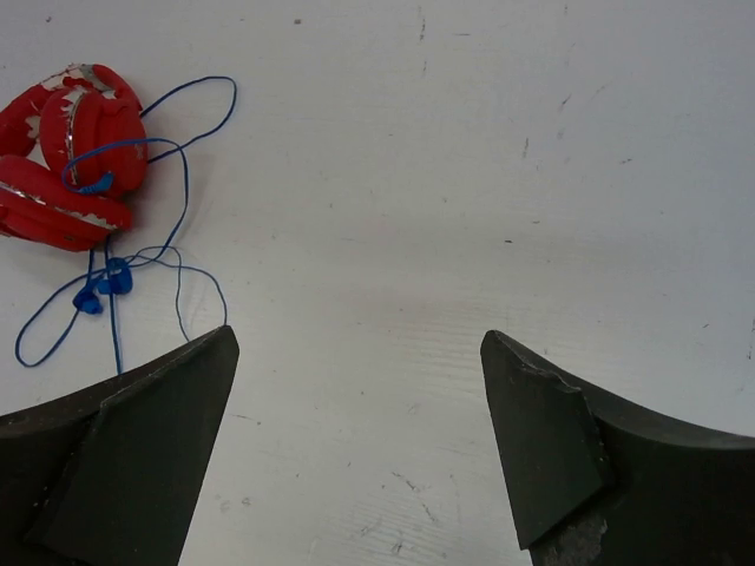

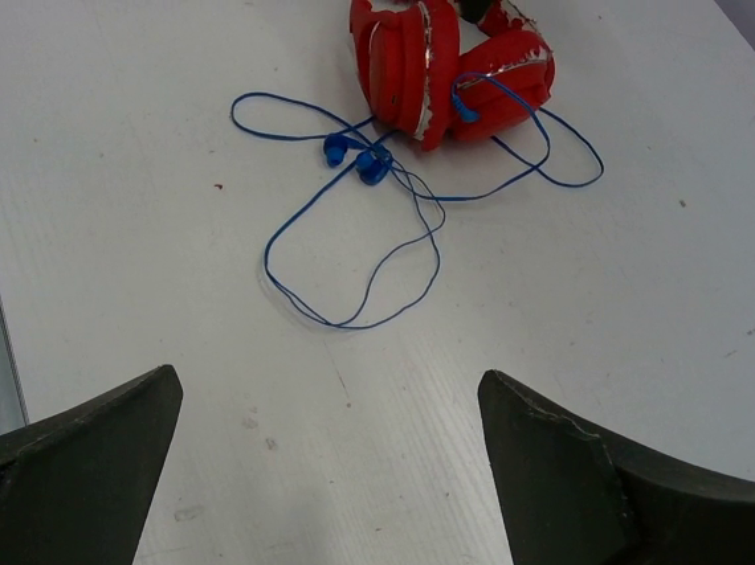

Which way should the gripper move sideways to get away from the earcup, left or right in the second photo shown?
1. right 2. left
2.
